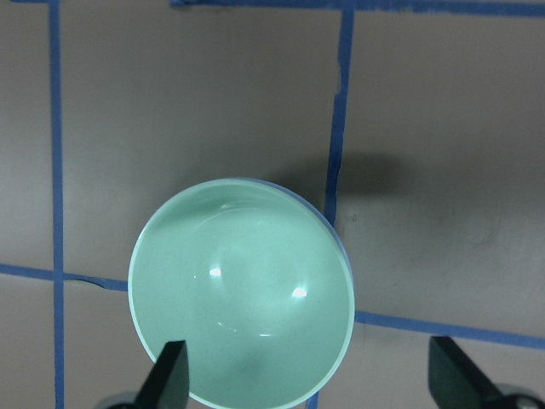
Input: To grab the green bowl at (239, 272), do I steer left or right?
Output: Left
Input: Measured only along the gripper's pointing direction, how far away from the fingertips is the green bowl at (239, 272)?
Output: 0.164 m
